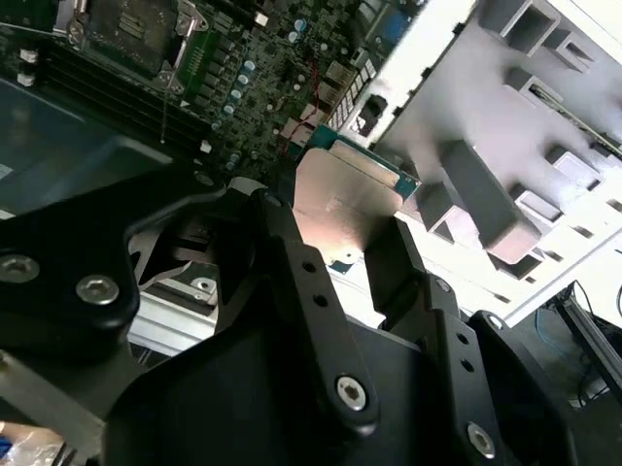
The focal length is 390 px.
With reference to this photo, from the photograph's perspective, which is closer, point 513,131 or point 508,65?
point 508,65

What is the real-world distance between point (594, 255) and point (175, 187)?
49.6 centimetres

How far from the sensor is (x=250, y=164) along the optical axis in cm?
35.9

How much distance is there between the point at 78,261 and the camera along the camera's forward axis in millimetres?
66

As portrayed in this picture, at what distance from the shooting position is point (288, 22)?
29.0 cm

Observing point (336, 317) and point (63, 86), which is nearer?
point (336, 317)

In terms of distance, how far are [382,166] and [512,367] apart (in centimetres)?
7.7

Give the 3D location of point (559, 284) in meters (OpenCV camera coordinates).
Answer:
(0.303, 0.065, 0.463)

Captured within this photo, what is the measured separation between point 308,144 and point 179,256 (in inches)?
2.40

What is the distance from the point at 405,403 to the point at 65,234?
0.071 meters

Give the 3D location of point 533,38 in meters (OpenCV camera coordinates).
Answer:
(0.161, -0.139, 0.274)

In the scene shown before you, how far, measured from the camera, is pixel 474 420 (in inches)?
2.75

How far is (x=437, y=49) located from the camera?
0.315 meters

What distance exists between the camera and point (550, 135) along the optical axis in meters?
0.349

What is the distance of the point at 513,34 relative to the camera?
0.289 meters

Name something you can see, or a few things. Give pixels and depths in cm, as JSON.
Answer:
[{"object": "cpu", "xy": [347, 188], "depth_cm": 14.4}]

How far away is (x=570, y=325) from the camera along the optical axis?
1.101 meters

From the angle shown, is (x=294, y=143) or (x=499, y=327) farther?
(x=294, y=143)
